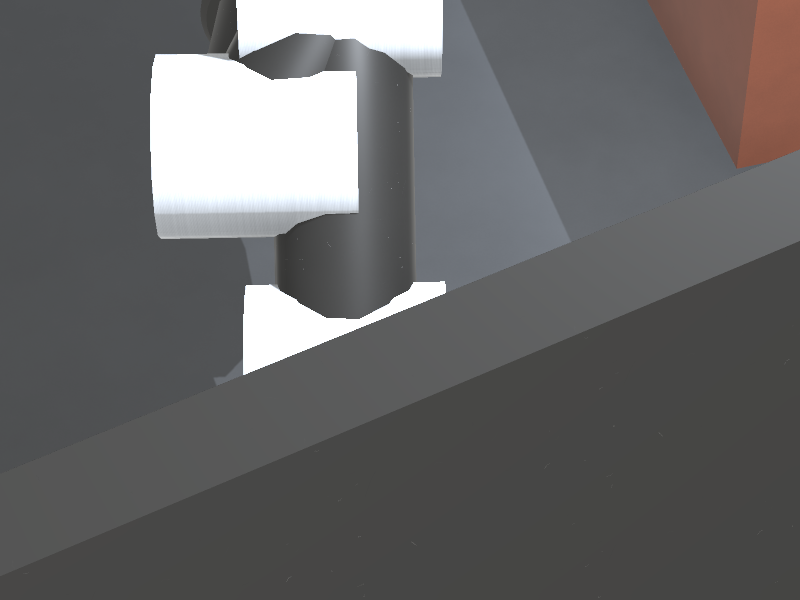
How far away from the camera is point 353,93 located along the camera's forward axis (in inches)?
38.89

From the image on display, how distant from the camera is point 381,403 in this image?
1.471 ft

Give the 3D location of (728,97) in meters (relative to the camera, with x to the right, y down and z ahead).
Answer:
(0.168, -0.104, 1.324)

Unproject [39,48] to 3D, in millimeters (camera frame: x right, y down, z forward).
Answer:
(-195, -136, 1400)

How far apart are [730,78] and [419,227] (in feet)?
0.576

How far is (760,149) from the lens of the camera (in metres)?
1.329

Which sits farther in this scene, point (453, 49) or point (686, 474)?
point (453, 49)

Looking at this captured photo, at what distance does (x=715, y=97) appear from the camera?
134.4 cm

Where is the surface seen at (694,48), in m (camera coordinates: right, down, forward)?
(0.155, -0.132, 1.361)

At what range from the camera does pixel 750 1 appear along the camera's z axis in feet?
4.138

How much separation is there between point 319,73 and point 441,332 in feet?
1.788

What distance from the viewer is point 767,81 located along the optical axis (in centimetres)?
129.4

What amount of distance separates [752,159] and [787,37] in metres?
0.082

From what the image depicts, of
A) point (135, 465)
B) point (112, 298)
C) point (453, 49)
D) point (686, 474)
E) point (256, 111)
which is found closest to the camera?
point (135, 465)

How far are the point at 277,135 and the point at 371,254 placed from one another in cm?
6.0

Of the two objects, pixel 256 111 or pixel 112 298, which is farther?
pixel 112 298

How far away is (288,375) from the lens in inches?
17.83

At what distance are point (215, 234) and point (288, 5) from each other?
0.309ft

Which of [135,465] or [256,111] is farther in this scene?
[256,111]

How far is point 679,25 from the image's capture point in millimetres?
1378

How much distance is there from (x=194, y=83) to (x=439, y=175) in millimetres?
355

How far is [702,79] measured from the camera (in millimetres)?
1359

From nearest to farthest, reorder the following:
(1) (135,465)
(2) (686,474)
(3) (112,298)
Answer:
(1) (135,465) → (2) (686,474) → (3) (112,298)
